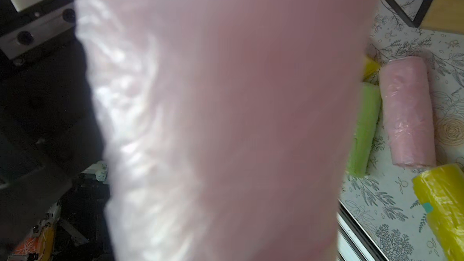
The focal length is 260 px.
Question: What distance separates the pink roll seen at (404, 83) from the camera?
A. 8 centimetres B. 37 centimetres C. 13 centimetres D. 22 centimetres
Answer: B.

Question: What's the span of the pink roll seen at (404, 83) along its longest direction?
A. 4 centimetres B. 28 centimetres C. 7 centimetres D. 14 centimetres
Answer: D.

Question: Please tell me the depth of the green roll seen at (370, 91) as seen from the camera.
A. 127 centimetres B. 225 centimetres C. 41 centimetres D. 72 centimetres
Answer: C.

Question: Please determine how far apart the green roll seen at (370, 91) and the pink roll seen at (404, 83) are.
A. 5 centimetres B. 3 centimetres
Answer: A.

